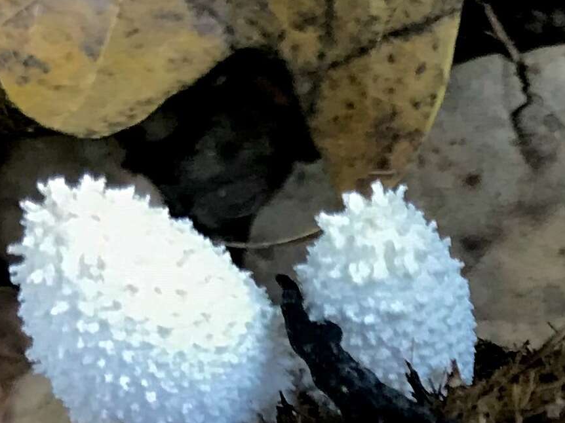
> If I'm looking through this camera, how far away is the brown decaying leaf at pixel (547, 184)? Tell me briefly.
157mm, roughly.
